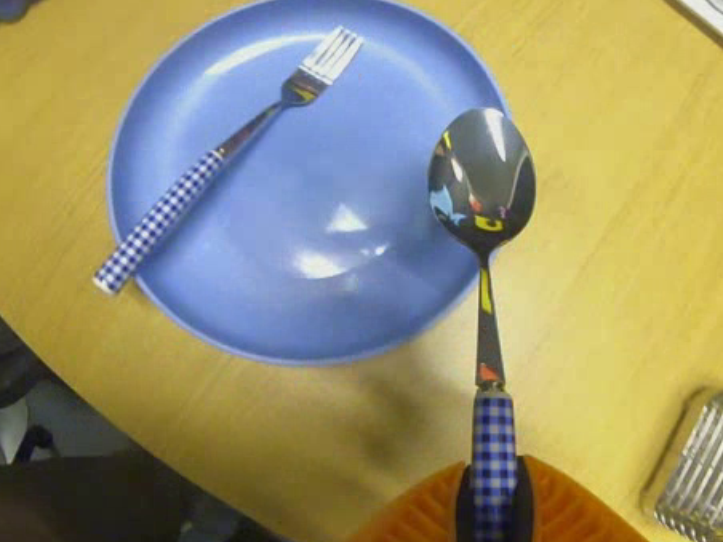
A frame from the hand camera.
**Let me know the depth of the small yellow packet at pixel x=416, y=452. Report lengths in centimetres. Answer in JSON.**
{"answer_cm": null}

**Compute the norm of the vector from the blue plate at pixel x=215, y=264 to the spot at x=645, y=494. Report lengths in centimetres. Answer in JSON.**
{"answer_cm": 27.7}

